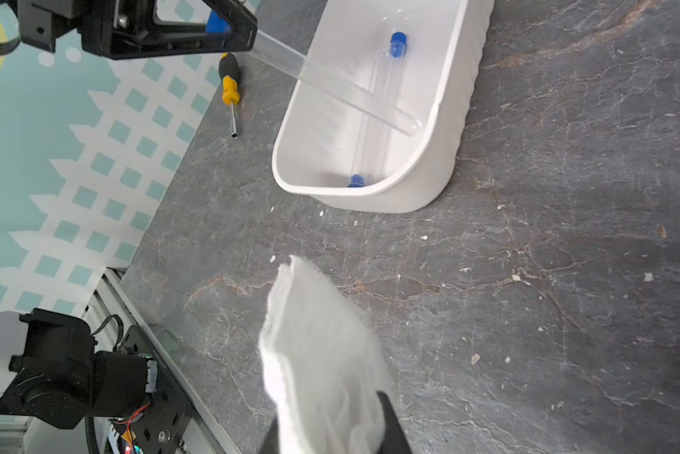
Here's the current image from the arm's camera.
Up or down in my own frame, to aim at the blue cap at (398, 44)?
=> up
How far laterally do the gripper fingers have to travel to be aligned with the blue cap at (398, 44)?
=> right 2.7 inches
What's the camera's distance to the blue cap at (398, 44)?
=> 15.2 inches
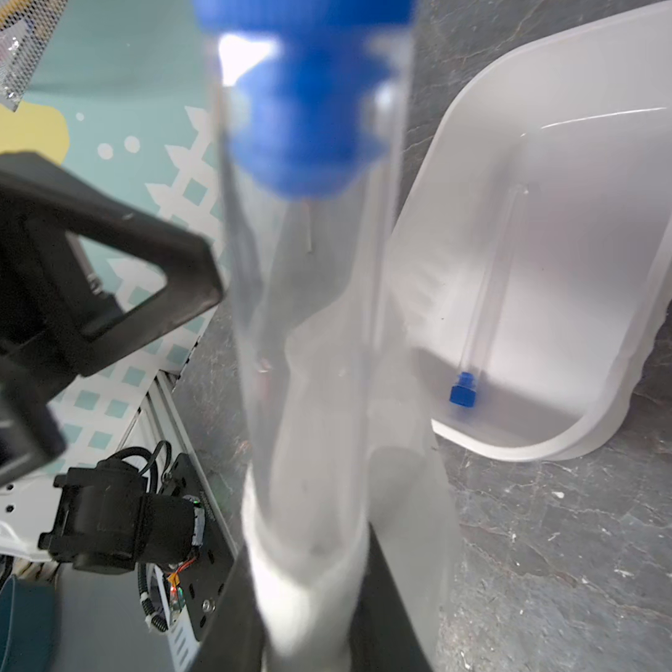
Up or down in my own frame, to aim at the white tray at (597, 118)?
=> up
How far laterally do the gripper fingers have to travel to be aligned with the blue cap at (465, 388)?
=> right 4.3 inches
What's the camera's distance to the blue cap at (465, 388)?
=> 11.2 inches
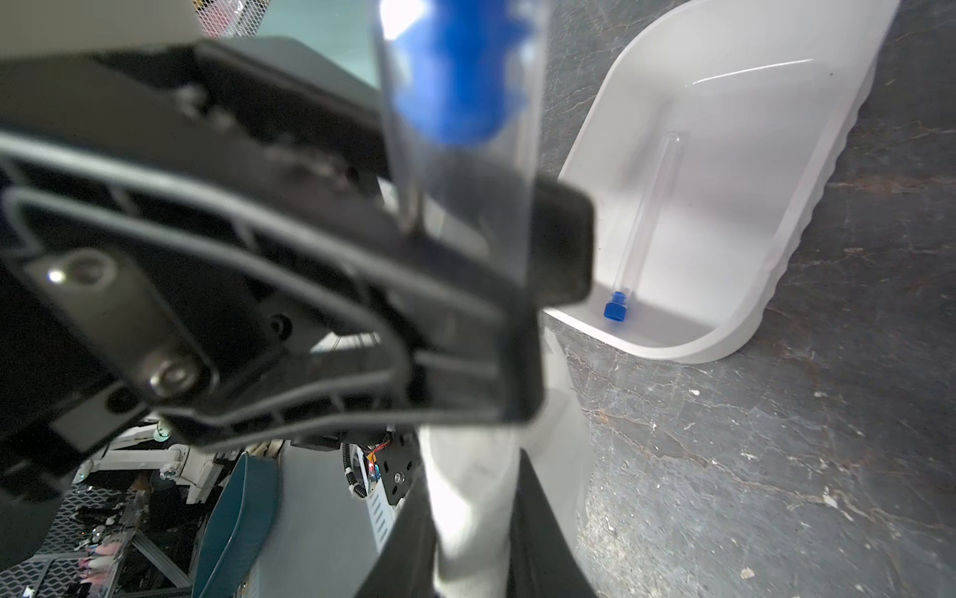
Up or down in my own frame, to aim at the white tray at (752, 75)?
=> up
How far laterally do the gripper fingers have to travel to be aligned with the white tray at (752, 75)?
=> right 8.6 inches
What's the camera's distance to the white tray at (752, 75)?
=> 10.3 inches
